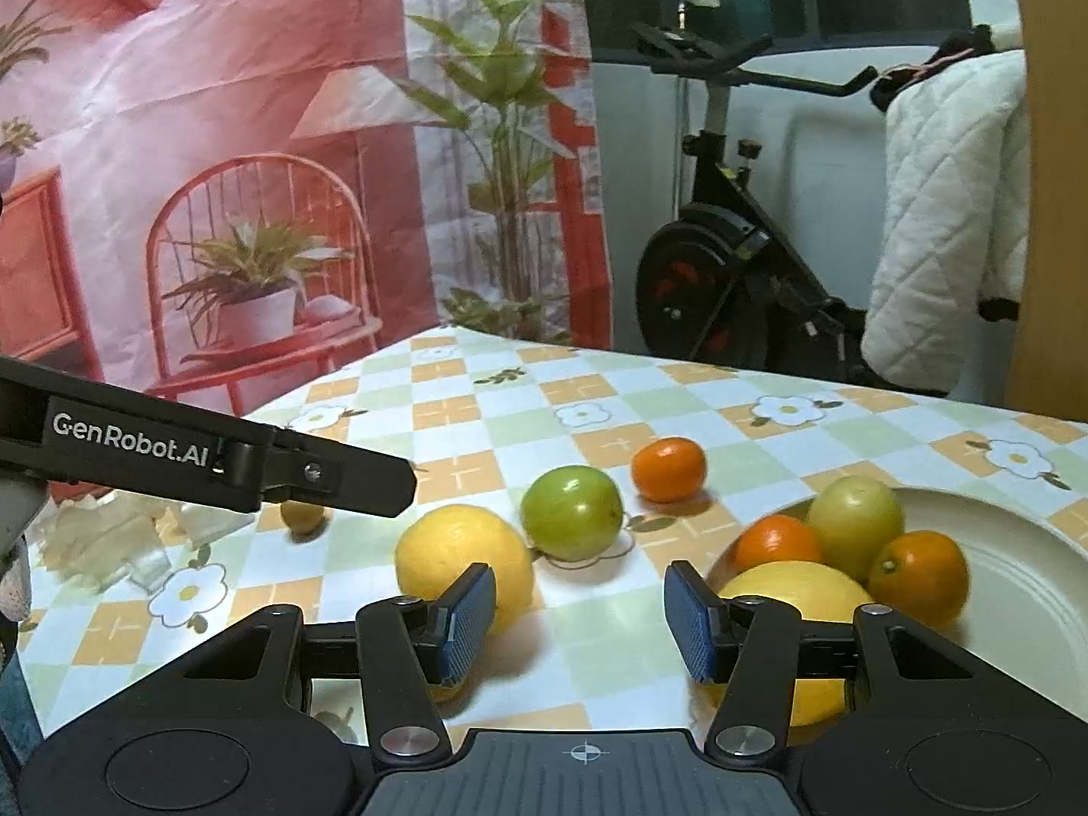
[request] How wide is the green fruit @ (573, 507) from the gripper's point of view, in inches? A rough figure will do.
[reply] 2 in
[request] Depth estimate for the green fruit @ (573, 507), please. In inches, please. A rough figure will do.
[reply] 10 in
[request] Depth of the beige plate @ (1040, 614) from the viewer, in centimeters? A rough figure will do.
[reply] 18 cm
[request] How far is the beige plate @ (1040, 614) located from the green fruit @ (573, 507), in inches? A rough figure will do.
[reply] 9 in
